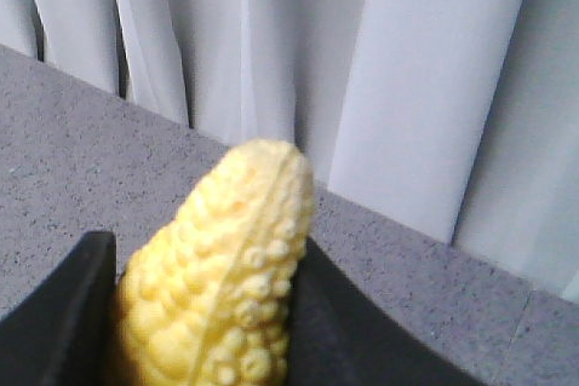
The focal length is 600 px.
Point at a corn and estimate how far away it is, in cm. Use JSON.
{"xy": [196, 353], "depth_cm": 9.3}
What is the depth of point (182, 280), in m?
0.098
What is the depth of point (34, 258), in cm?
46.9
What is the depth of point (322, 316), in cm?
8.6
